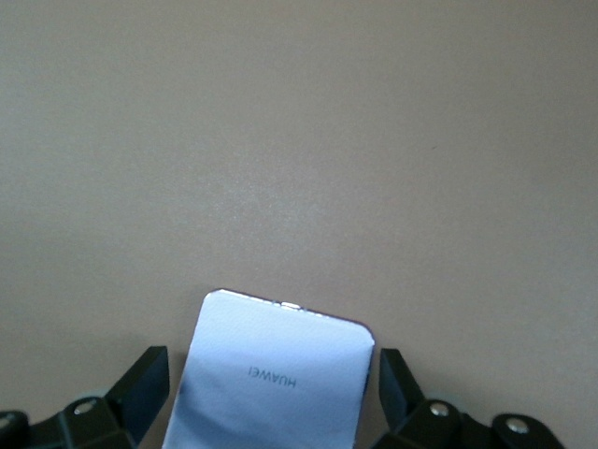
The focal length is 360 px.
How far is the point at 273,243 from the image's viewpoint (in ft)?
0.573

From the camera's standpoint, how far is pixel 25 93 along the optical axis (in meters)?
0.193

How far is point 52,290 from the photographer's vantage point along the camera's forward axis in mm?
171

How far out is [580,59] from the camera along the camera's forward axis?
19.3cm

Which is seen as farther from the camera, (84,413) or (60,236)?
(60,236)

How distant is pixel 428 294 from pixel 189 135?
0.143 metres

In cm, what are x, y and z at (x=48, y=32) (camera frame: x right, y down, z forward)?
(-14.1, -10.8, 20.0)

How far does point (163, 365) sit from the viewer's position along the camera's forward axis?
0.145m

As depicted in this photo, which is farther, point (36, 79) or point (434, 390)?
point (36, 79)

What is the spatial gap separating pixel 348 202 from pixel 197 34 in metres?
0.126

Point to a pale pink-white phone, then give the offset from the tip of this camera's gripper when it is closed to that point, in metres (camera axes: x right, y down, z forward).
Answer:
[272,383], offset (-0.001, 0.006, -0.013)

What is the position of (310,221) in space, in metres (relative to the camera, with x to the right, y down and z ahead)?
(0.005, -0.002, 0.177)

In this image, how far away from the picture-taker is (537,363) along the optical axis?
16.2 cm

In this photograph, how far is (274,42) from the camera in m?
0.197

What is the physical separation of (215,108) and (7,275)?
0.130m

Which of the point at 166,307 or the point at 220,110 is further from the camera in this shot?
the point at 220,110

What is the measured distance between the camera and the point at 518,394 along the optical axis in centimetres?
15.9

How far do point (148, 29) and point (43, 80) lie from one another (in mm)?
63
